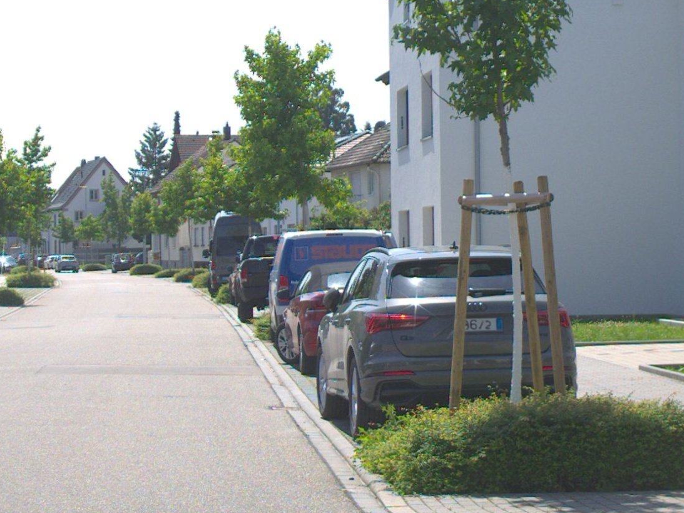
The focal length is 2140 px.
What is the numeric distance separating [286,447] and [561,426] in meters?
4.41

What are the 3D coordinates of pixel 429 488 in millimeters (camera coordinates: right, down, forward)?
(551, 1453, 13539)

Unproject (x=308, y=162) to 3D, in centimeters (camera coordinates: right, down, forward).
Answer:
(-60, -170, 3905)

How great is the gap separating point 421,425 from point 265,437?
3956 mm

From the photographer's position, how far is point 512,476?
13536 millimetres

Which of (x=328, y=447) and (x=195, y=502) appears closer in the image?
(x=195, y=502)

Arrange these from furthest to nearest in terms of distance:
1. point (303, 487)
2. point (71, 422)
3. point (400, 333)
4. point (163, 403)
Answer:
point (163, 403) → point (71, 422) → point (400, 333) → point (303, 487)

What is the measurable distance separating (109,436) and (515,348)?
3.81 meters

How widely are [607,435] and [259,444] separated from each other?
16.4ft

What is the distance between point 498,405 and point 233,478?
94.1 inches

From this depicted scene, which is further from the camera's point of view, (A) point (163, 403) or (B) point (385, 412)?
(A) point (163, 403)

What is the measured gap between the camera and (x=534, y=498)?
44.9 feet

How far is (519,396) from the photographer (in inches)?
555

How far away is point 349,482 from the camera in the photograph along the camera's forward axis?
14850 mm

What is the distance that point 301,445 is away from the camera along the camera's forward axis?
17996mm

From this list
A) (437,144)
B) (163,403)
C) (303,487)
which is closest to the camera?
(303,487)

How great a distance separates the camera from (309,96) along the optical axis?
3873cm

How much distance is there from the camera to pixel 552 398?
1536 cm

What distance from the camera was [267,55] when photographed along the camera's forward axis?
39.1m

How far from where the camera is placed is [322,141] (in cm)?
3818

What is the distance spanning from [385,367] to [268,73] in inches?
882

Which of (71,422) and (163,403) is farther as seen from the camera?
(163,403)

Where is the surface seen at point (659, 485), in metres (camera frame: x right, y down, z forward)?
(1.99, 1.43, 13.58)
